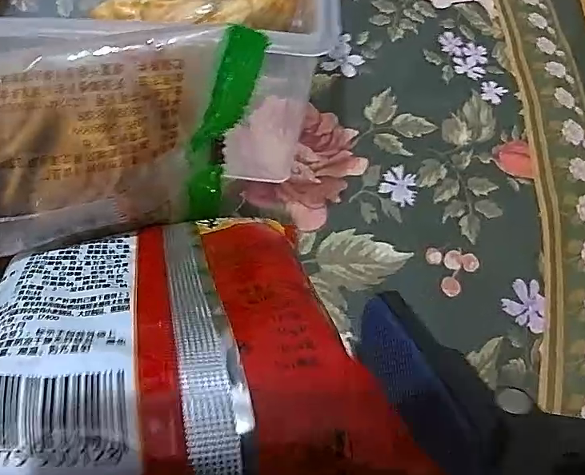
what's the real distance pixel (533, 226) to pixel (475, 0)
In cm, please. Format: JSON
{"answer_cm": 13.1}
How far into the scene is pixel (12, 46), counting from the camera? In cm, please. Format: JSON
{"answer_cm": 11.0}
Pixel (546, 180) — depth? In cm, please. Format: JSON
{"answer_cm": 17.6}
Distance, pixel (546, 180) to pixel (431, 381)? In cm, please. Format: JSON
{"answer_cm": 12.9}
